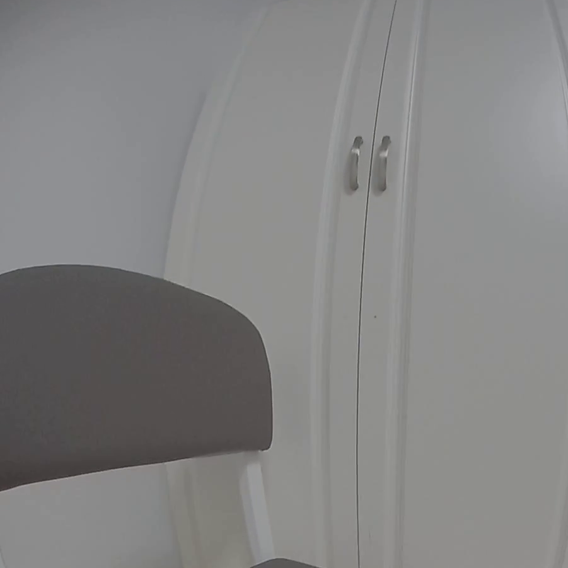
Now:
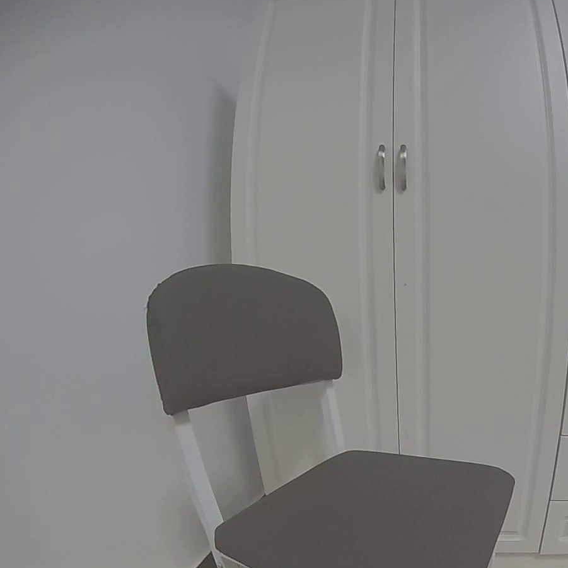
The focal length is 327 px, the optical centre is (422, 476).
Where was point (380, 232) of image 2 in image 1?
[346, 246]
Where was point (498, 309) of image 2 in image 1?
[510, 358]
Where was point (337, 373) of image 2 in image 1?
[265, 442]
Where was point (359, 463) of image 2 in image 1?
out of view
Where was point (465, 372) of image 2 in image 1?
[459, 449]
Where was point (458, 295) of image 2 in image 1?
[452, 335]
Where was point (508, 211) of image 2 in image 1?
[526, 221]
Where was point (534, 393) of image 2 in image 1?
[560, 483]
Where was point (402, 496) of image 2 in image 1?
out of view
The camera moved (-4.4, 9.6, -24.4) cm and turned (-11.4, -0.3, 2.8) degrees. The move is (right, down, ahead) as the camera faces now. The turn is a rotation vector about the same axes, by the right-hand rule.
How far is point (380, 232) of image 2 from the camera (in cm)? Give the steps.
In image 1: (346, 246)
Lens distortion: too large to triangulate
Depth by eye ≈ 60.1 cm
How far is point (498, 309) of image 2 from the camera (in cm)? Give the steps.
In image 1: (510, 358)
Lens distortion: too large to triangulate
Depth by eye ≈ 66.0 cm
